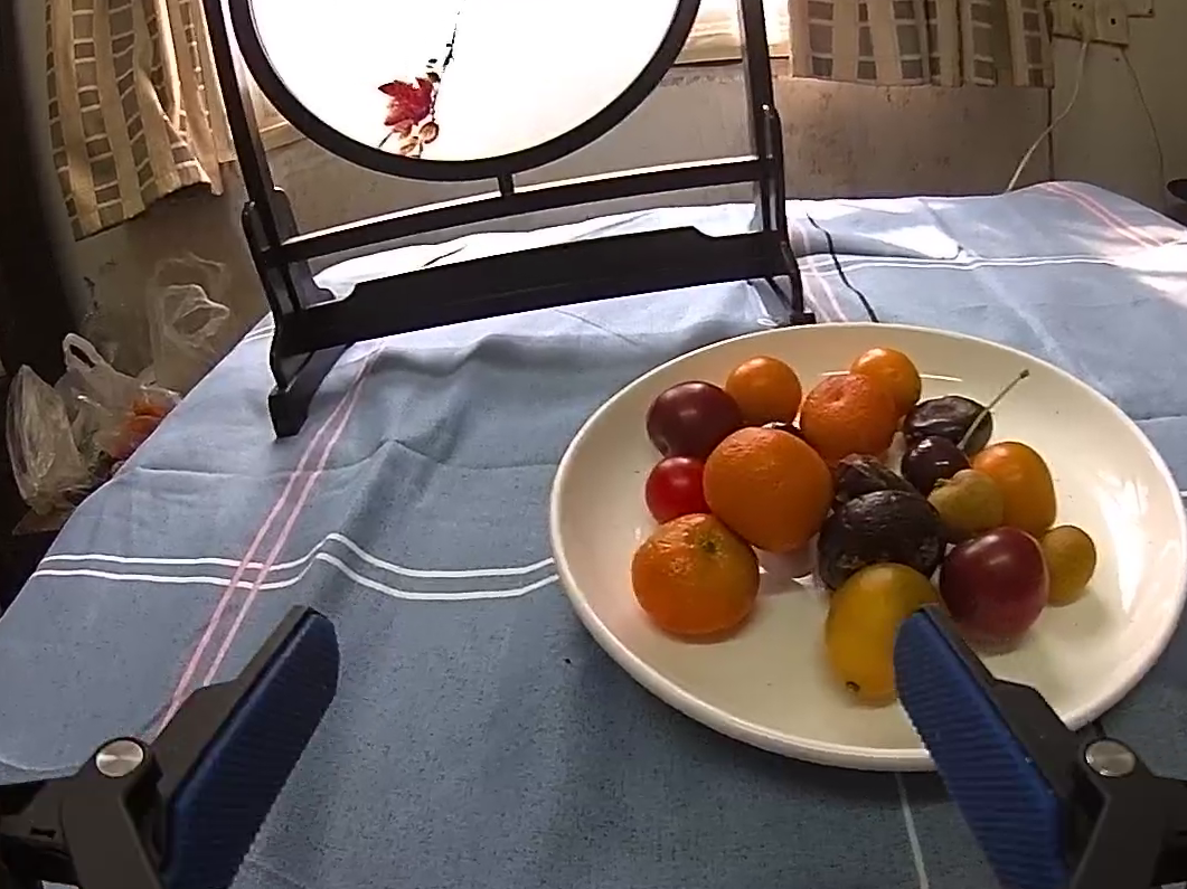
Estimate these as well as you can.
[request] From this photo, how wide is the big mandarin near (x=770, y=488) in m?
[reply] To fit around the big mandarin near (x=770, y=488), the fingers should spread 0.044 m.
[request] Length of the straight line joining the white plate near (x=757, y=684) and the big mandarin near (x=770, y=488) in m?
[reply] The 3D distance between the white plate near (x=757, y=684) and the big mandarin near (x=770, y=488) comes to 0.065 m.
